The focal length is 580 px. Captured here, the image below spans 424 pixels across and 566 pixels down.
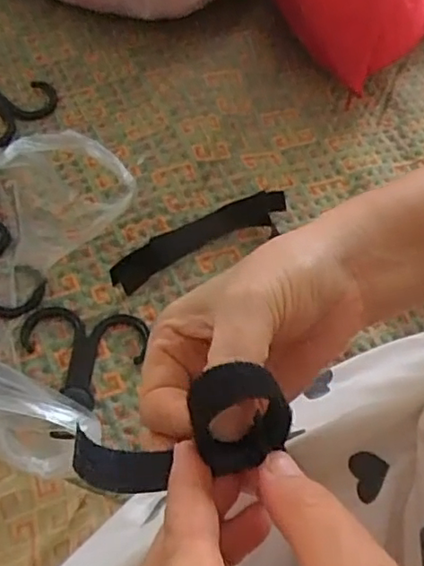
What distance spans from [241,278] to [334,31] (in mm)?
420

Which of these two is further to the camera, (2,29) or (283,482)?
(2,29)

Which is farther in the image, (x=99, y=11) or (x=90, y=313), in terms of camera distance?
(x=99, y=11)

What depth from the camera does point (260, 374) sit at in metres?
0.198

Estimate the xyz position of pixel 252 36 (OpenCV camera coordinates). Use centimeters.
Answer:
(4.1, -24.8, 58.4)

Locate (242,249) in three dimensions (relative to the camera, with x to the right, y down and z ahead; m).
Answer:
(0.026, -0.028, 0.489)

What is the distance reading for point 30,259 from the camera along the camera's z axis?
1.530ft

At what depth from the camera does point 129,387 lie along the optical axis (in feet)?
1.387

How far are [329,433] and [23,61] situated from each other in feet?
1.624

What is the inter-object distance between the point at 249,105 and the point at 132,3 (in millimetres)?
156

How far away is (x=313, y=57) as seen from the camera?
23.43 inches

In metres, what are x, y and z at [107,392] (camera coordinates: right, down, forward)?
(-0.076, 0.079, 0.421)

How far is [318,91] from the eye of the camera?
23.37 inches

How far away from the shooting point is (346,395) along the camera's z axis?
1.075ft

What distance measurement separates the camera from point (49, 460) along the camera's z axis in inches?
13.56

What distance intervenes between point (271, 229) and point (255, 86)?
163 mm

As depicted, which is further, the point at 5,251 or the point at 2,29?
the point at 2,29

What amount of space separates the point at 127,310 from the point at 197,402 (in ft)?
0.854

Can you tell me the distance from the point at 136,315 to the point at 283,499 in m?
0.286

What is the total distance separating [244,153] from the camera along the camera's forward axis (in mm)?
545

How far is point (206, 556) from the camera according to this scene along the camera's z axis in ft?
0.533

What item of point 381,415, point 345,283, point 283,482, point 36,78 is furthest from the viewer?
point 36,78

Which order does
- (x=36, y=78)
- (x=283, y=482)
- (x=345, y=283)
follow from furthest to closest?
(x=36, y=78), (x=345, y=283), (x=283, y=482)
